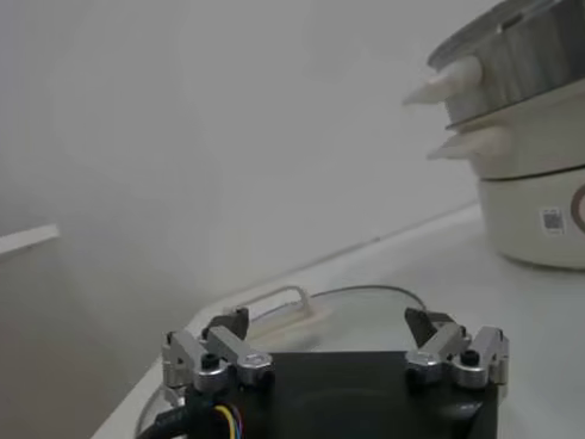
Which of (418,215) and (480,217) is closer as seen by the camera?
(480,217)

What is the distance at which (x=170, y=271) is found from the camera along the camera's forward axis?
2.412 ft

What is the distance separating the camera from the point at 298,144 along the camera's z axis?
693mm

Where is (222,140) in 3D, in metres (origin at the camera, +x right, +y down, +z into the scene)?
(-0.123, -0.139, 0.698)

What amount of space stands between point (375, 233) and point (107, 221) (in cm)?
48.9

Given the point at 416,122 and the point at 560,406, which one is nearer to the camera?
the point at 560,406

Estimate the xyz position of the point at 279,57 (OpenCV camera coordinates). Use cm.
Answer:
(-2.2, -27.4, 67.4)

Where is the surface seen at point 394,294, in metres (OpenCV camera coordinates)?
(0.113, 0.082, 0.429)

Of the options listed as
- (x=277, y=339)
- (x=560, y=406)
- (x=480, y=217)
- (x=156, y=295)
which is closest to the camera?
(x=560, y=406)

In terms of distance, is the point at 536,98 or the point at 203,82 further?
the point at 203,82

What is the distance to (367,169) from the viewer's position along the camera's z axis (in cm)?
69.4

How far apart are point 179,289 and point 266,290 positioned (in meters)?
0.179

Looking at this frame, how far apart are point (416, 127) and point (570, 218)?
427 mm

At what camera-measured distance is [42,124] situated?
70.8 centimetres

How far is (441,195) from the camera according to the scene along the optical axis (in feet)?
2.271

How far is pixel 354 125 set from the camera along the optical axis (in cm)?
68.4

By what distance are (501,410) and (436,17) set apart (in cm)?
63.4

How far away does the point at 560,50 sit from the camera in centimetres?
25.8

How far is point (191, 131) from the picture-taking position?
698mm

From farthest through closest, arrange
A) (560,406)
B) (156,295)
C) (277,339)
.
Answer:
(156,295) > (277,339) > (560,406)

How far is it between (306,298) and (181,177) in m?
0.428

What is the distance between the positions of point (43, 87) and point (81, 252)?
29.7 cm

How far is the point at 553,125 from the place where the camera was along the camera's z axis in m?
0.275
